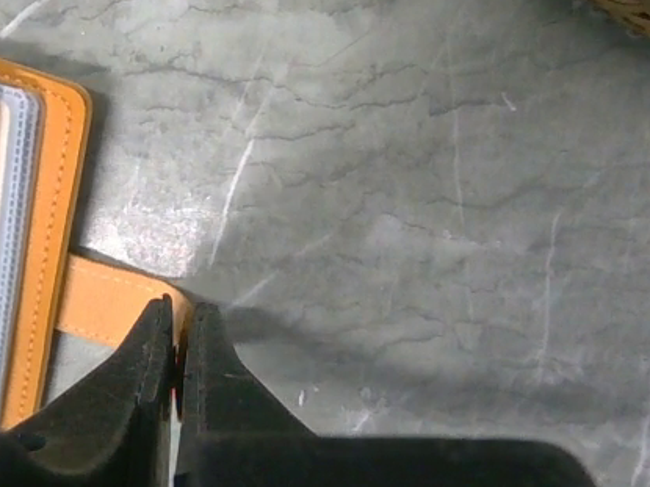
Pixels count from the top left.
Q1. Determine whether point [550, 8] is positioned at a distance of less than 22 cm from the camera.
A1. yes

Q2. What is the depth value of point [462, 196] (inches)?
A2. 5.8 in

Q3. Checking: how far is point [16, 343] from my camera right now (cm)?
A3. 15.8 cm

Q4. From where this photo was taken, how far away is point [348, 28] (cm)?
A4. 13.9 cm

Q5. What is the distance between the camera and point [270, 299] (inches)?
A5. 6.3 in

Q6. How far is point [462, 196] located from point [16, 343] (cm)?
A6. 11.0 cm

